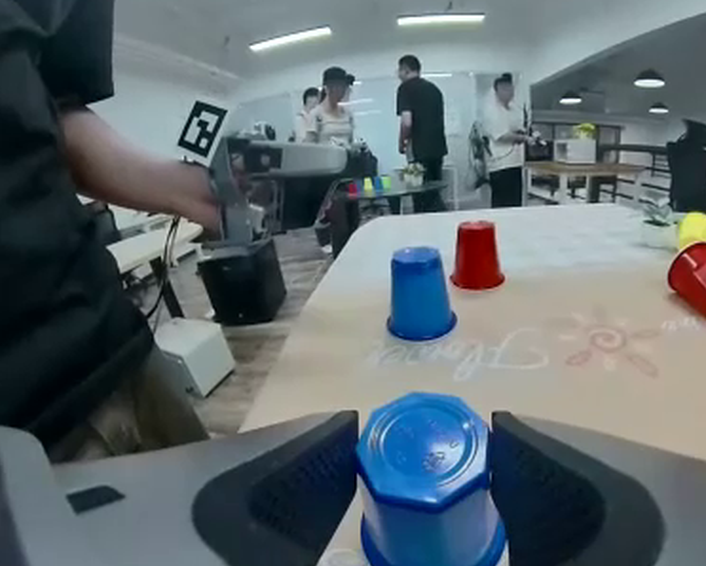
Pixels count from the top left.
**Question:** Verify: the point at (219,331) has smaller depth from the camera than the point at (285,190). (Y/N)
**Answer:** N

**Question:** Not the pixel distance, the real one: how far is the point at (283,46) from the point at (653,329)? (in cm)
**Answer:** approx. 620 centimeters

**Question:** what is distance of the point at (298,367) to the camera
(in cm)
**Answer:** approx. 27 centimeters

